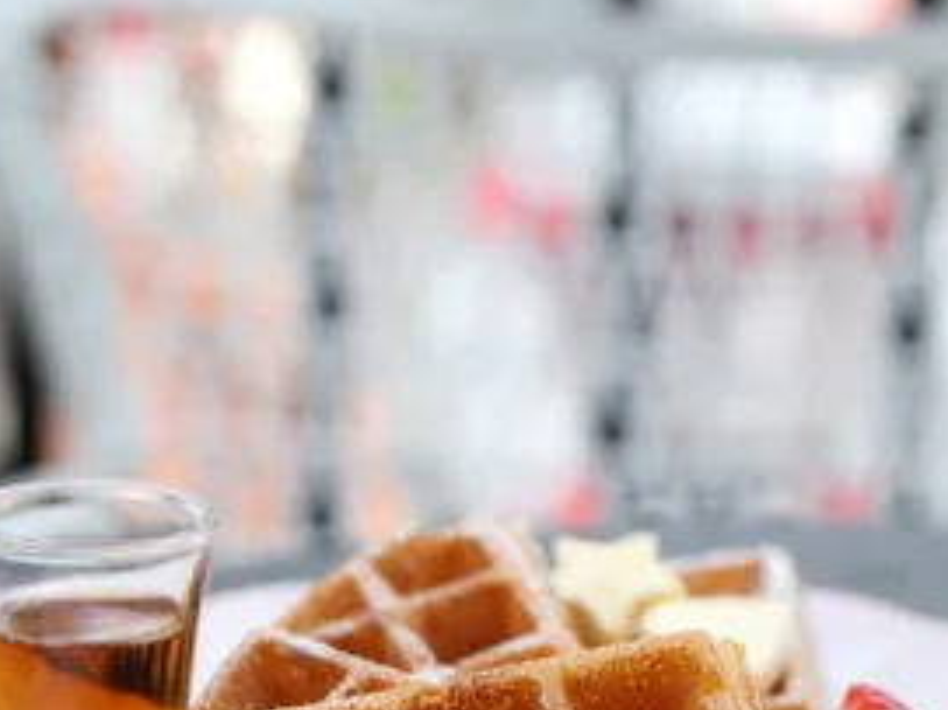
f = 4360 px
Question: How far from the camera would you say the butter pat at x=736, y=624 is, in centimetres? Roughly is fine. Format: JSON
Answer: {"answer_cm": 79}

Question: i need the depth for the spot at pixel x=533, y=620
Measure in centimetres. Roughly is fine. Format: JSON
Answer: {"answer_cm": 80}

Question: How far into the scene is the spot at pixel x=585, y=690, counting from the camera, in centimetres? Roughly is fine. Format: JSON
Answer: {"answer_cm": 72}

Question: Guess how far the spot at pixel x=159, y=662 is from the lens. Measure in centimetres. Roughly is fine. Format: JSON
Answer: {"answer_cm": 78}

